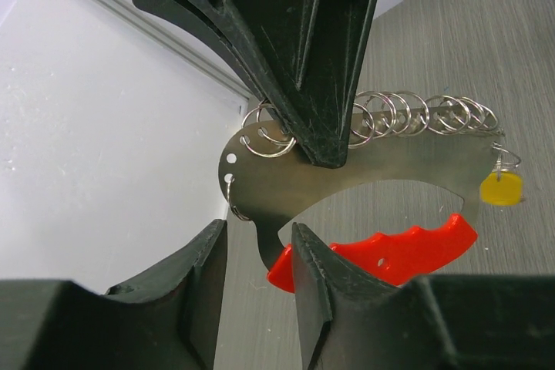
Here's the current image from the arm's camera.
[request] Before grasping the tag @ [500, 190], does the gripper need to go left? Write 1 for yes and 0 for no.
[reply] 0
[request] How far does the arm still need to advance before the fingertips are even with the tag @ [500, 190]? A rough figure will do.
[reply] The forward offset of the tag @ [500, 190] from the gripper's fingertips along the gripper's axis is 3 centimetres.
